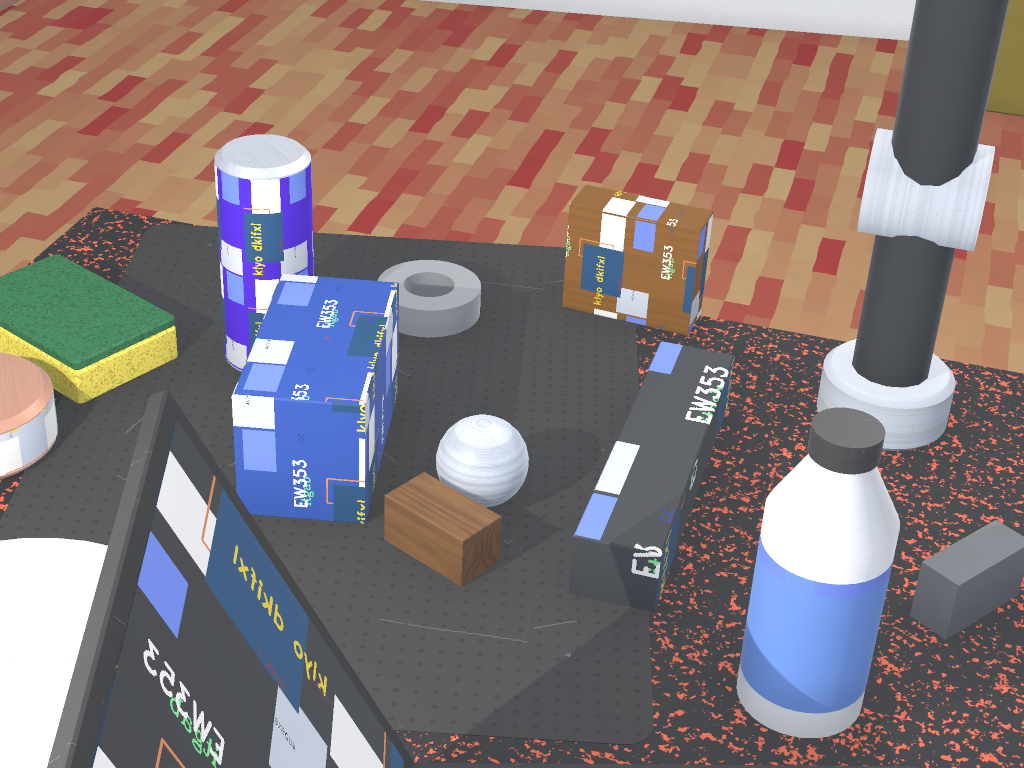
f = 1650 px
| distance camera to the can at 260,229 (millimeters) | 905 |
| the bottle at 820,582/the surface at 657,291 farther from lens | surface at 657,291 |
| the ball at 483,459 observed depth (millimeters) | 835 |
| the box at 636,259 depth (from camera) (millimeters) | 1010 |
| lens-to-surface at 307,229 distance (millimeters) | 924 |
| the surface at 710,306 z-depth (millimeters) | 2634 |
| proximity winner the surface at 716,311 vs the surface at 255,593 | surface at 255,593 |
| the surface at 815,109 depth (from camera) (millimeters) | 3341 |
